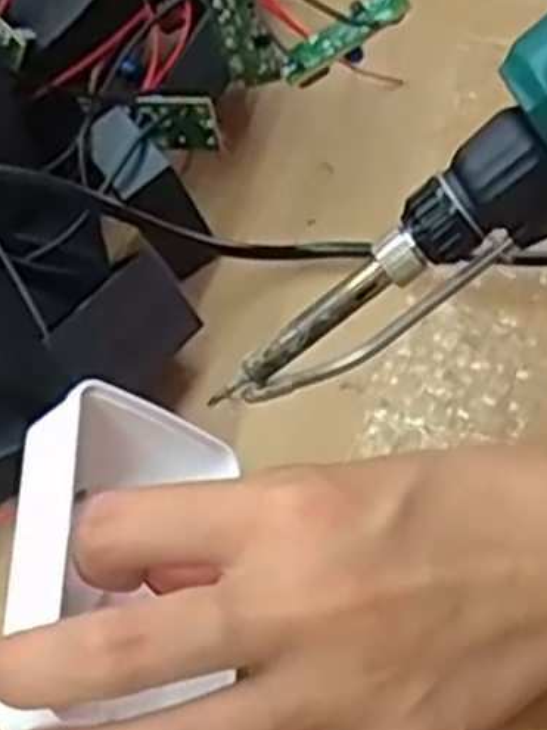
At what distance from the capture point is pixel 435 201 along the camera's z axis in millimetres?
245

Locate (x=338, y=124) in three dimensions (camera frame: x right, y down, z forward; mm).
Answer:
(24, -84, 386)

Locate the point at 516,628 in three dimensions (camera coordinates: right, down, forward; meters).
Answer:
(0.053, 0.057, 0.218)

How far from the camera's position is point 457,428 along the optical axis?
0.31 meters

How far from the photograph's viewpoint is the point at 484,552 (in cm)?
21.8

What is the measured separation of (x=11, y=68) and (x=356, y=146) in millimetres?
118

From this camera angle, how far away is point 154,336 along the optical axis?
0.32m

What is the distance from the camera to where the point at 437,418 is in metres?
0.32

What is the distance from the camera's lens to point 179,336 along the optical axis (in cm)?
32.2

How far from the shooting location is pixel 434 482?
22.6 centimetres

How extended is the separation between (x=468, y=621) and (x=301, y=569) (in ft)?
0.13

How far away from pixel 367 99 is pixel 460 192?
161 mm

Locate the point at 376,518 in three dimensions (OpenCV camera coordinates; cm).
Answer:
(2.1, 3.2, 21.4)

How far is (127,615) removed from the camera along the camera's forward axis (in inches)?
7.58

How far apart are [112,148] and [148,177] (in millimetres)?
15

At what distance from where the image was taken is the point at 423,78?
40.0 centimetres
